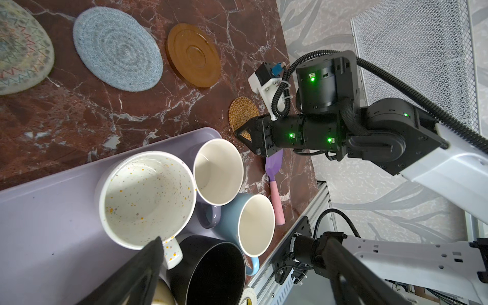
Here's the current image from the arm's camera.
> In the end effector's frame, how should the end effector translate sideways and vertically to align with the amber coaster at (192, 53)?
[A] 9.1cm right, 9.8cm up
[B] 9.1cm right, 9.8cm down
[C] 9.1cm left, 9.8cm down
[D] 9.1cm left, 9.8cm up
D
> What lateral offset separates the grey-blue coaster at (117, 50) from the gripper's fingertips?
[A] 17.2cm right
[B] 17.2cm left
B
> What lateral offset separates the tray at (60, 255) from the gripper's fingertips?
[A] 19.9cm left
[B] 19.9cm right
A
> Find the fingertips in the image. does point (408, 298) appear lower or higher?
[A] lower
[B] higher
A
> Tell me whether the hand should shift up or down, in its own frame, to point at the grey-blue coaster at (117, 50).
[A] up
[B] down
A
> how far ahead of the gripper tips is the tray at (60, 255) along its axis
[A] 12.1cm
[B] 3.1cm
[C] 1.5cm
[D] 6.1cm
D
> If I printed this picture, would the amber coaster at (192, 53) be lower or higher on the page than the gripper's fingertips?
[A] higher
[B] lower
A
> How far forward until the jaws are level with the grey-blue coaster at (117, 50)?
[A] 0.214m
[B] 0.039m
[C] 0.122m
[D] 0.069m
A
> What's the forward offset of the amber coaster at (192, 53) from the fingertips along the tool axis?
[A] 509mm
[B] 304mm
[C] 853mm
B
